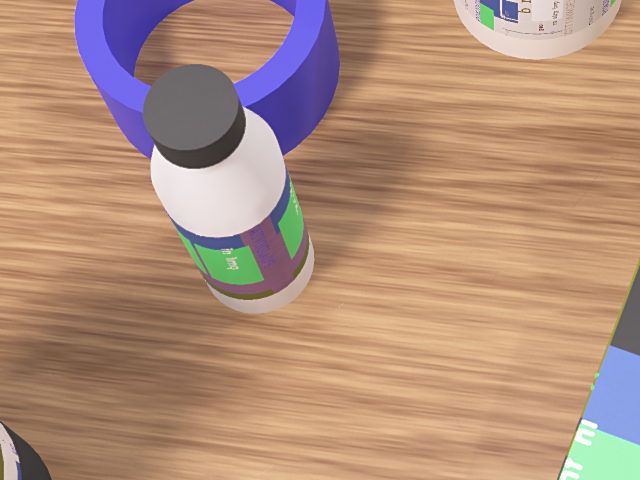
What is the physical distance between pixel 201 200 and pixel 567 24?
17.7 cm

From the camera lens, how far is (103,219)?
0.544m

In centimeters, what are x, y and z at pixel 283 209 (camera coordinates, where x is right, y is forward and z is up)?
(-1.2, 46.3, 1.0)

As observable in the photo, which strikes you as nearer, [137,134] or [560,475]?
[560,475]

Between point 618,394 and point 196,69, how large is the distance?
0.165 metres

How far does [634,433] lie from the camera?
1.367 feet

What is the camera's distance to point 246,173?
43.2cm

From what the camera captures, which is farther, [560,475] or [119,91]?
[119,91]

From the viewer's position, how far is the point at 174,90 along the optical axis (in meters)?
0.418

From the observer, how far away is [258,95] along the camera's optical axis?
0.502 m

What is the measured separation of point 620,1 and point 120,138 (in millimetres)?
211

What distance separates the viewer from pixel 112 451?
505 millimetres

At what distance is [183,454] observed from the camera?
0.501 metres

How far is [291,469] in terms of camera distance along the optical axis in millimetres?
494

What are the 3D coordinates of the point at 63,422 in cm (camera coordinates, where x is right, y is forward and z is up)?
(-9.7, 51.2, -6.9)

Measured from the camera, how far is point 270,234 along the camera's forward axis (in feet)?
1.525

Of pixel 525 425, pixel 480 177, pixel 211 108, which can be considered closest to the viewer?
pixel 211 108

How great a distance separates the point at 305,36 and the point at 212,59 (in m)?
0.070

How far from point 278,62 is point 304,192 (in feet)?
0.188

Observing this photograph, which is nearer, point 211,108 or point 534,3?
point 211,108

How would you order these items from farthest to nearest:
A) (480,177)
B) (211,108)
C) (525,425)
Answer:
(480,177) → (525,425) → (211,108)

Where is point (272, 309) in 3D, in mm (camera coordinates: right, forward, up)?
(-18, 518, -27)

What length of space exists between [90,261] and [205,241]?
9.6 centimetres
